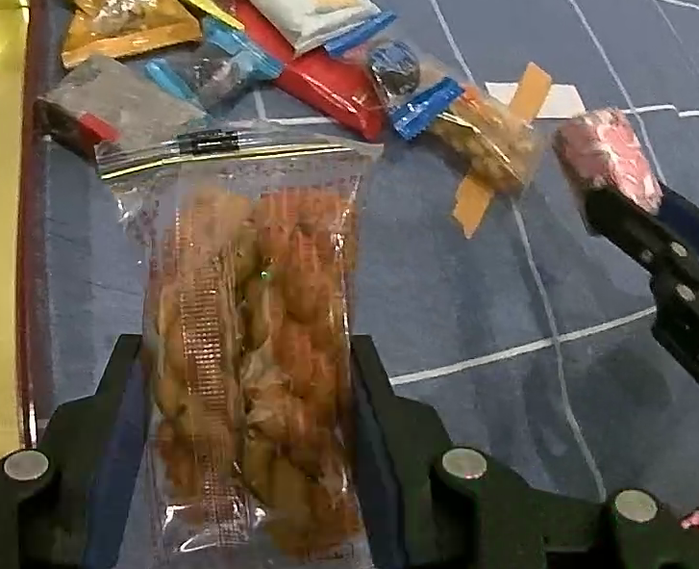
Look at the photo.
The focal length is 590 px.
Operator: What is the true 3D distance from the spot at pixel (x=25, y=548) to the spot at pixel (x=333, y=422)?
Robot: 6.2 centimeters
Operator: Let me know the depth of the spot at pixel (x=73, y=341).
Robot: 21.3 centimeters
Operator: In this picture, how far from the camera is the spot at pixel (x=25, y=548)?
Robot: 6.4 centimeters
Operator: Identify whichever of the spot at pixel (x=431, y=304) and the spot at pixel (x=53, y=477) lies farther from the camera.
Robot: The spot at pixel (x=431, y=304)
